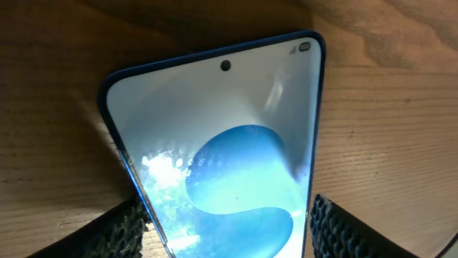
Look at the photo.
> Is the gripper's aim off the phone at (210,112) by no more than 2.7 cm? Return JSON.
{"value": false}
